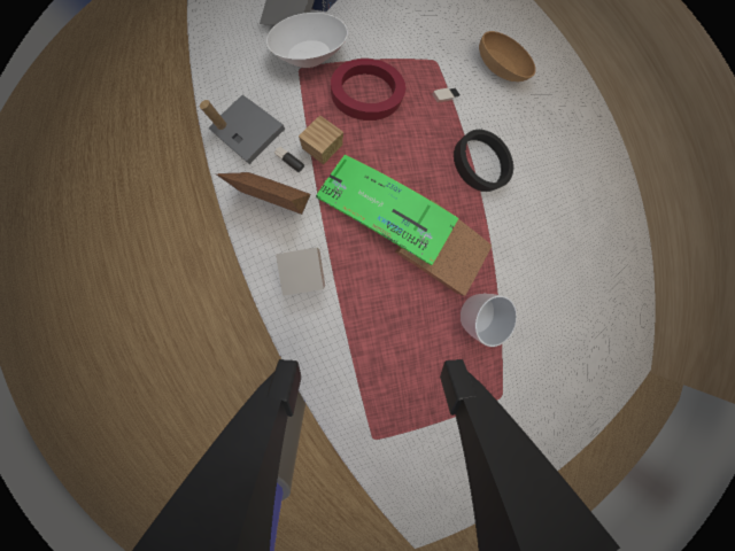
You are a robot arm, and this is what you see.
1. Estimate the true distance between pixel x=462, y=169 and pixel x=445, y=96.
12.6 cm.
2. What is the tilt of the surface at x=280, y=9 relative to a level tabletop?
46°.
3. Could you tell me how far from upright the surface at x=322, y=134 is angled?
90°.
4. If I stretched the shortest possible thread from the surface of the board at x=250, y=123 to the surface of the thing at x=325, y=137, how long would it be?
4.1 cm.
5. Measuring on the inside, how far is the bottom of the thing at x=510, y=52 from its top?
3.9 cm.
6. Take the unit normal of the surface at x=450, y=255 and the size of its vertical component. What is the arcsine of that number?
90°.
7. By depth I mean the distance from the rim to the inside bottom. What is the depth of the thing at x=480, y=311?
5.0 cm.
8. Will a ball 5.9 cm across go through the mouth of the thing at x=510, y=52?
Yes.
